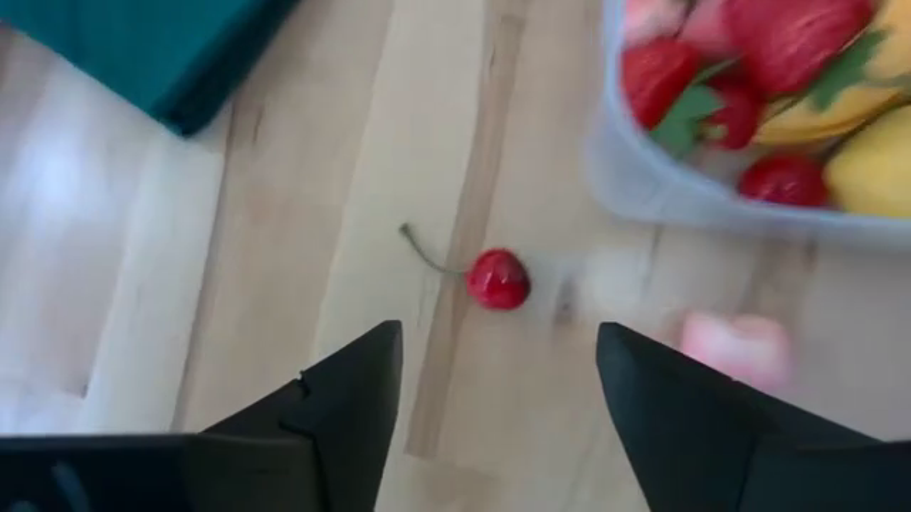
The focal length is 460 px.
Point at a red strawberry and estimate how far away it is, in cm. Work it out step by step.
Pixel: (659, 64)
Opposite edges: (629, 103), (677, 40)
Apparent size = √((677 − 629)² + (103 − 40)²) = 79 px
Real size ≈ 2.6 cm
Depth = focal length × real size / apparent size = 460 × 2.6 / 79 = 15.1 cm
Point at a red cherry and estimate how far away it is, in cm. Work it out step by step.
Pixel: (498, 282)
Opposite edges: (476, 260), (523, 302)
Apparent size = √((523 − 476)² + (302 − 260)²) = 63 px
Real size ≈ 2.3 cm
Depth = focal length × real size / apparent size = 460 × 2.3 / 63 = 16.8 cm
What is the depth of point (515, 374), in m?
0.174
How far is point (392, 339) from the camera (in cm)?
9.3
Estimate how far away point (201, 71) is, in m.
0.178
